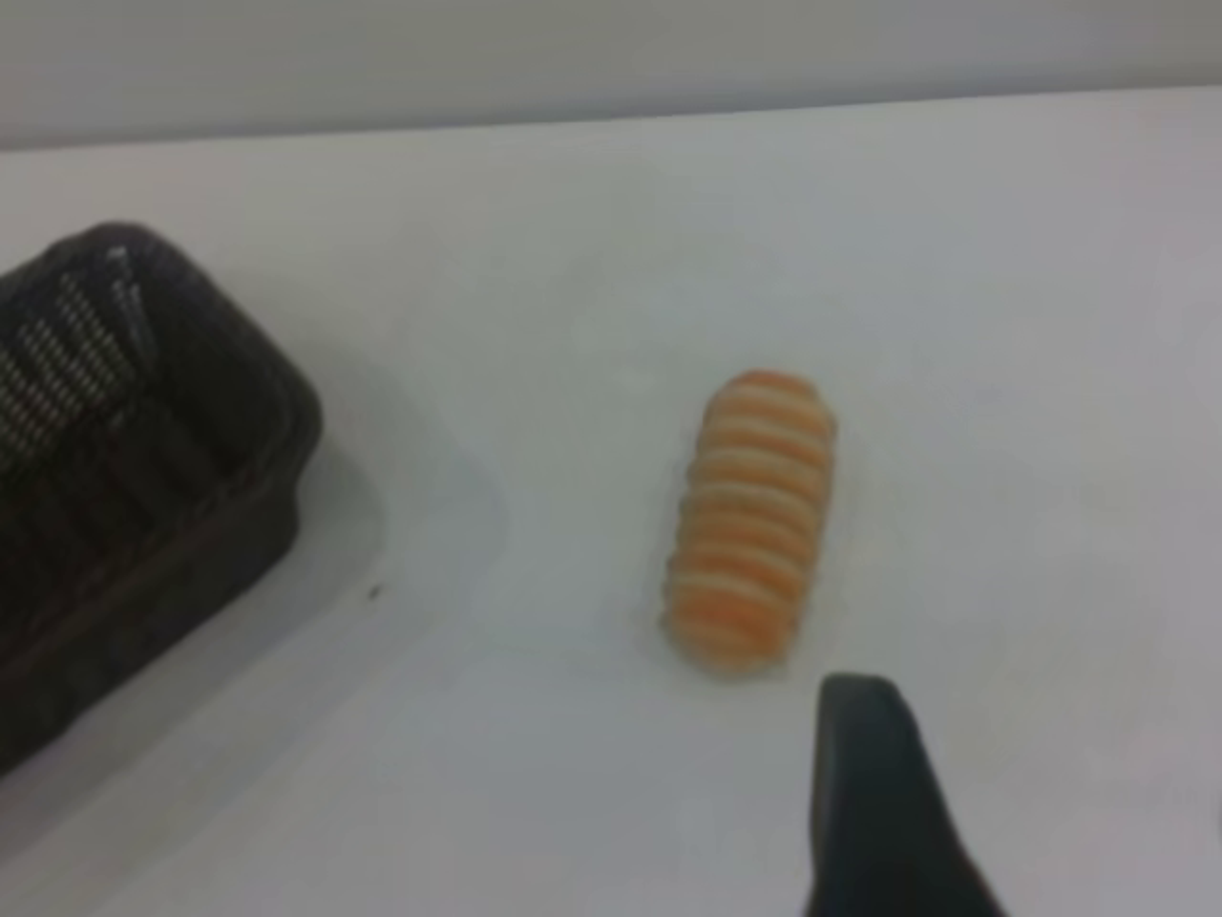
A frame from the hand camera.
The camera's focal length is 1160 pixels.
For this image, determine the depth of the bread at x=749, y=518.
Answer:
Estimated at 19.0 inches.
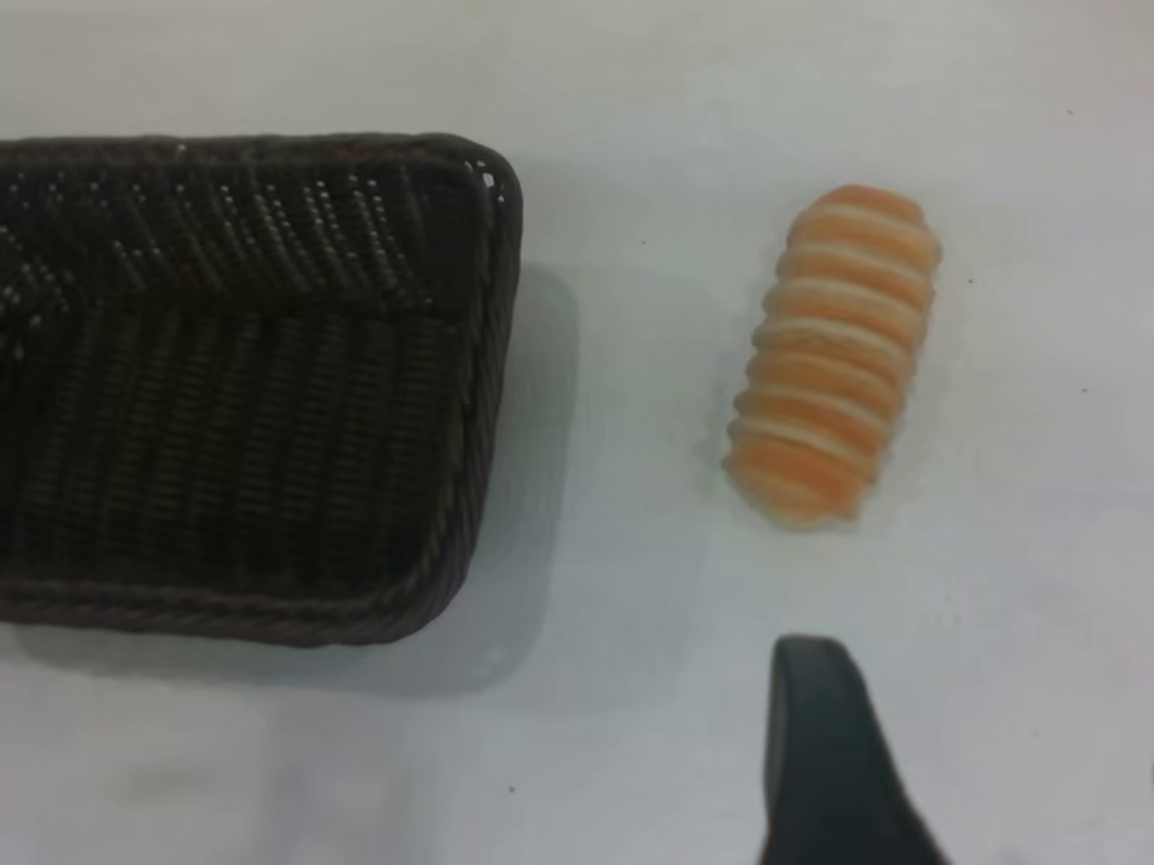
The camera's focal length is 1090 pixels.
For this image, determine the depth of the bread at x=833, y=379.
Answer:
Estimated at 16.1 inches.
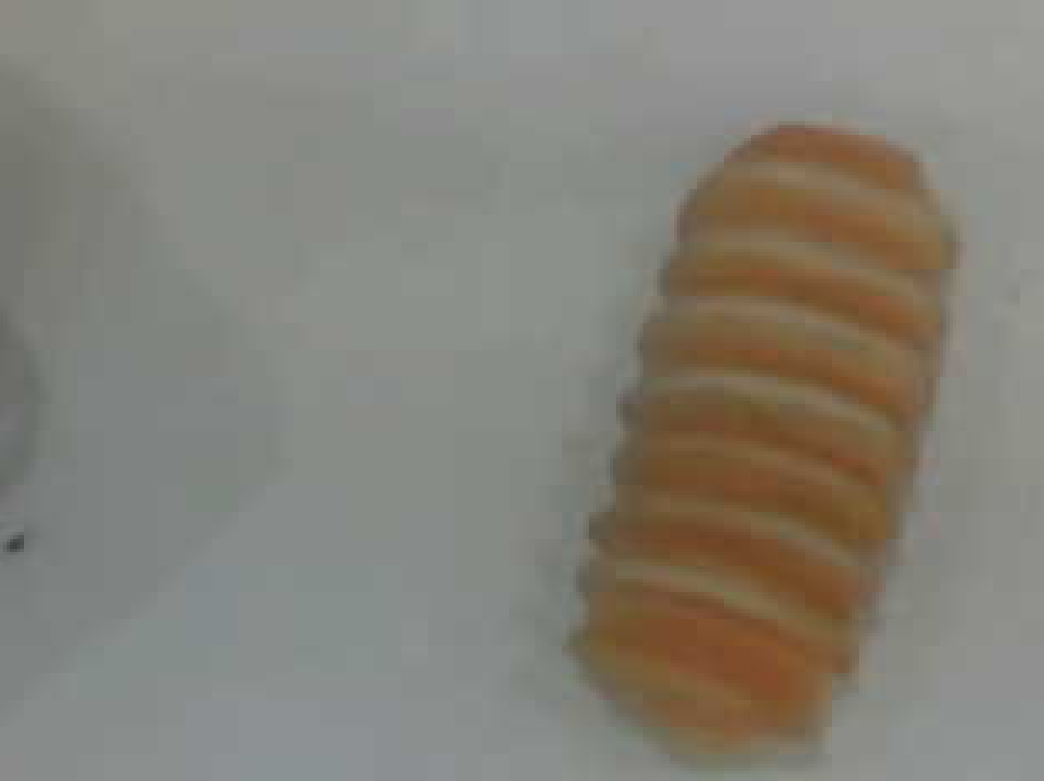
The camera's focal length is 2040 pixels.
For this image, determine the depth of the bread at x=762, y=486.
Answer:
Estimated at 16.2 inches.
